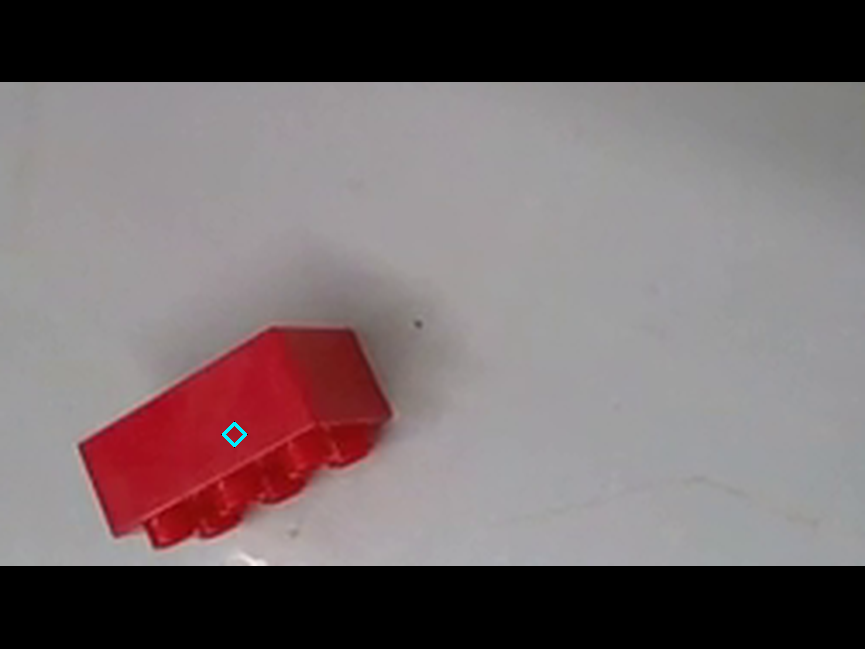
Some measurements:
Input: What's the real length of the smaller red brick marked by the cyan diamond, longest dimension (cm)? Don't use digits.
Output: six centimetres
